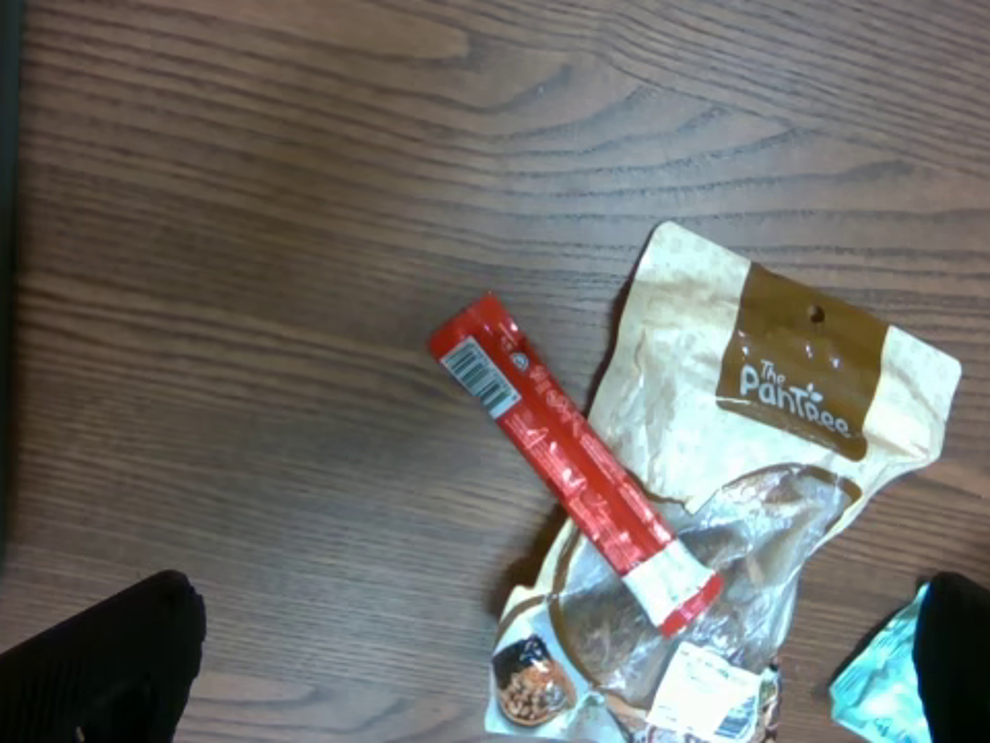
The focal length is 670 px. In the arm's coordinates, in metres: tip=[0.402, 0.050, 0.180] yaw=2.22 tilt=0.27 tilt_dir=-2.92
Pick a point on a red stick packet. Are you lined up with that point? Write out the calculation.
Red stick packet: at (479, 347)
Going straight down, the gripper lands at: (496, 363)
Gap right in the picture ≈ -0.007 m
Gap up in the picture ≈ 0.006 m
Picture right, in the arm's axes = (cos(yaw), sin(yaw)) = (cos(2.22), sin(2.22)) = (-0.605, 0.797)
Picture up, in the arm's axes = (-sin(yaw), cos(yaw)) = (-0.797, -0.605)
Move = gap right × picture right + gap up × picture up = -0.007 × (-0.605, 0.797) + 0.006 × (-0.797, -0.605) = (-0.001, -0.009) m
Goal = tip + move = (0.402, 0.050) + (-0.001, -0.009) = (0.401, 0.041) m
Length of the move = √((-0.001)² + (-0.009)²) = 0.009 m
Lined up (within 0.02 m)? 0.009 < 0.02, so yes
